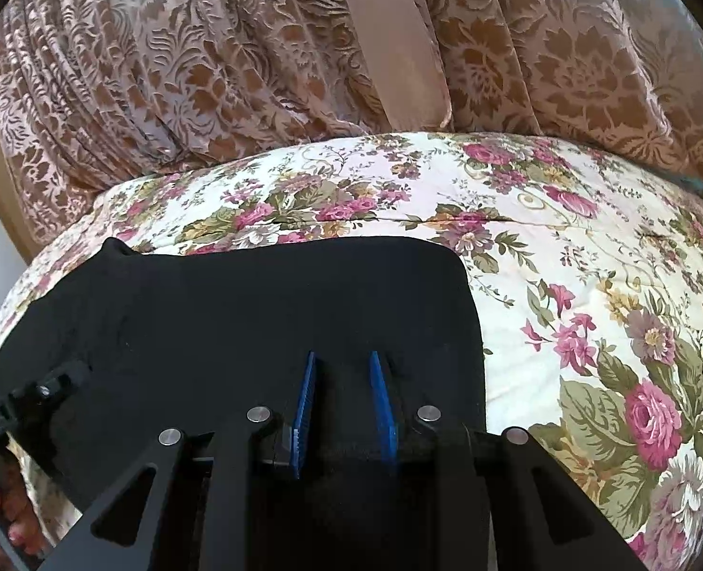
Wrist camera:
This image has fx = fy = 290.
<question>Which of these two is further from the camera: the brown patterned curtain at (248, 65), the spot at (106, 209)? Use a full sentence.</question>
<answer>Of the brown patterned curtain at (248, 65) and the spot at (106, 209), the more remote from the camera is the spot at (106, 209).</answer>
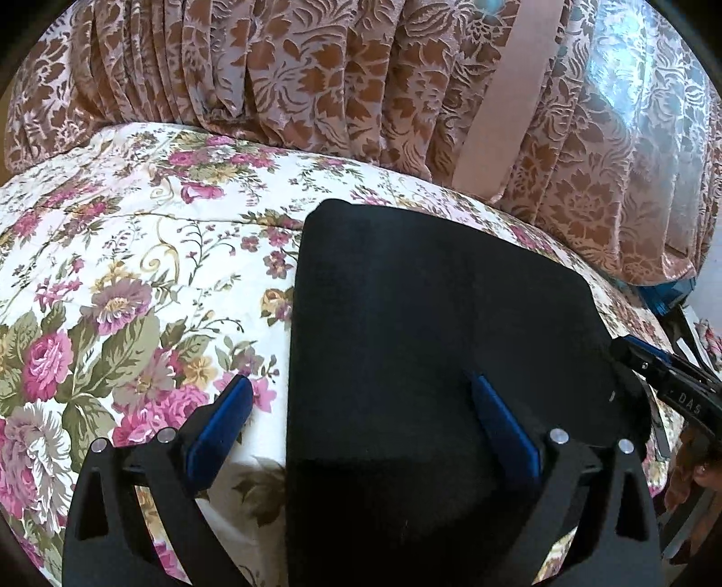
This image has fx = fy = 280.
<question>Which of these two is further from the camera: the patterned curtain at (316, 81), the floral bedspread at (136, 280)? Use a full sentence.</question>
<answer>Of the patterned curtain at (316, 81) and the floral bedspread at (136, 280), the more remote from the camera is the patterned curtain.</answer>
